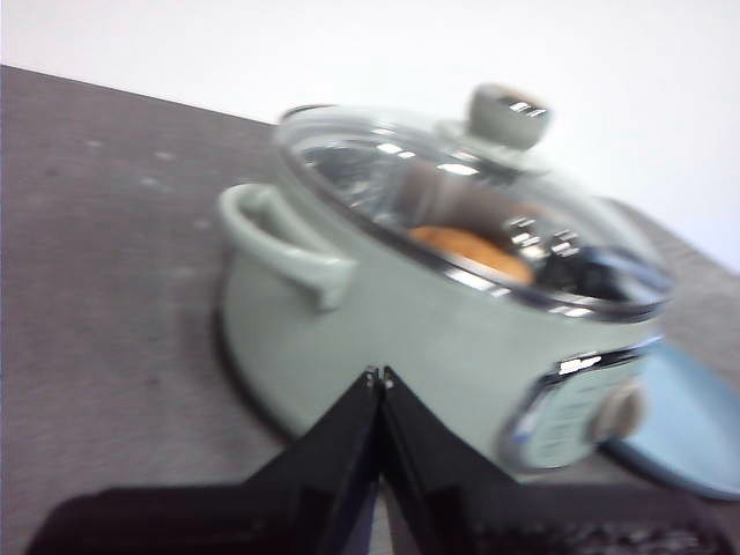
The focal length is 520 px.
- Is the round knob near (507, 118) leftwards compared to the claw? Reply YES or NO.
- NO.
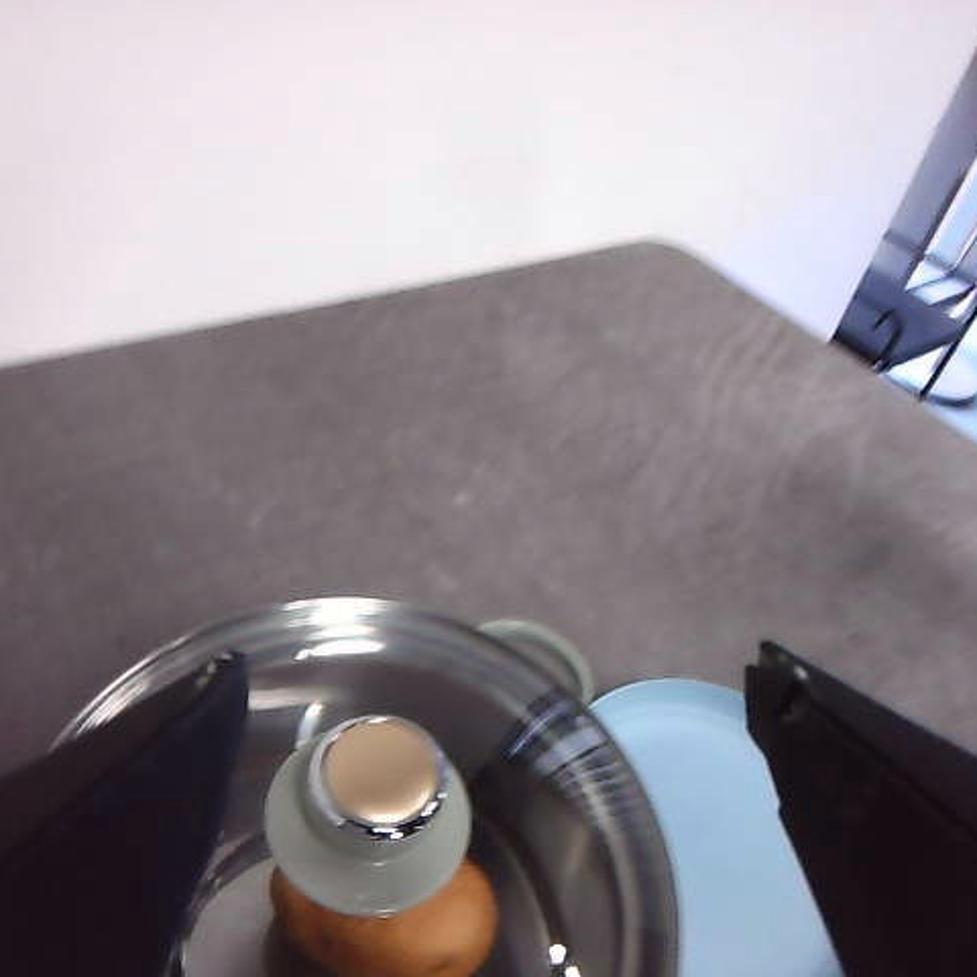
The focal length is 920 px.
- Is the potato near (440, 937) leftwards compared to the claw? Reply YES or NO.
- YES.
